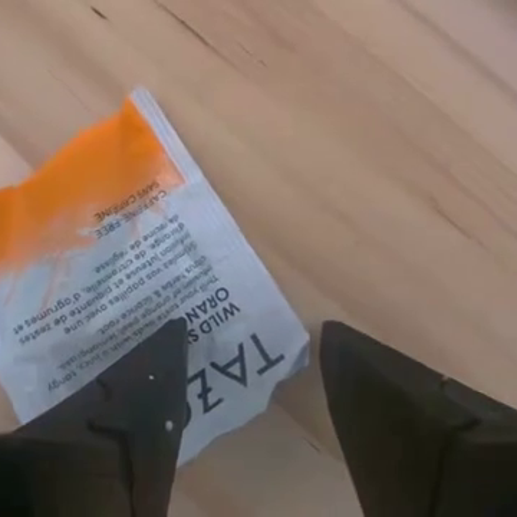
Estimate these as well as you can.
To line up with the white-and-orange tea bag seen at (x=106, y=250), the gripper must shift left.
